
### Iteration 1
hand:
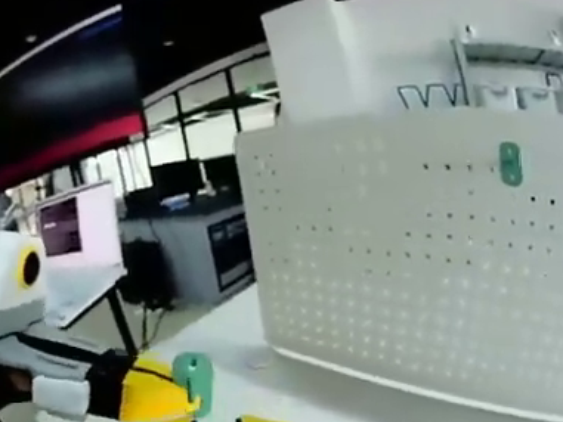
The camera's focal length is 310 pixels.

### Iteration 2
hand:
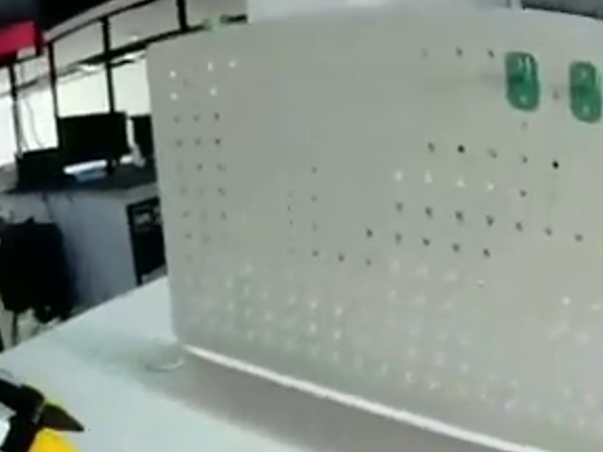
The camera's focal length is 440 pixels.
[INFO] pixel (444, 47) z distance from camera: 32.0 cm
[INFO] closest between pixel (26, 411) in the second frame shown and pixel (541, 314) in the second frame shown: Pixel (26, 411) in the second frame shown
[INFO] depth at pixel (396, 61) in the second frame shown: 34.1 cm
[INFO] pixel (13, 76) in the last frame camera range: 479.1 cm
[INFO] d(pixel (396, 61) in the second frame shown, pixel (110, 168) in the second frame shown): 293.0 cm
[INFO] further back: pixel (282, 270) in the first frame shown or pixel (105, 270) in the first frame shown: Pixel (105, 270) in the first frame shown
